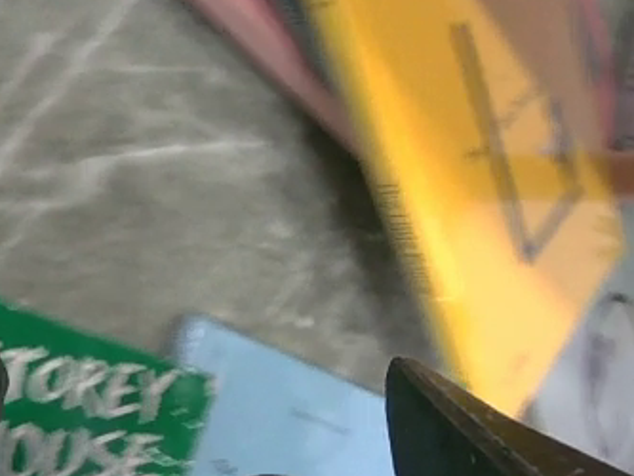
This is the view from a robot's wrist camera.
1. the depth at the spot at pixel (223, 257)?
29.0 cm
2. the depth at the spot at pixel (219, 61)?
28.6 cm
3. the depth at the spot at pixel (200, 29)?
27.9 cm
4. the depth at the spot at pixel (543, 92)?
33.7 cm
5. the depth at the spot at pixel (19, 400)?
19.9 cm
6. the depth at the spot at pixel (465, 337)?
29.6 cm
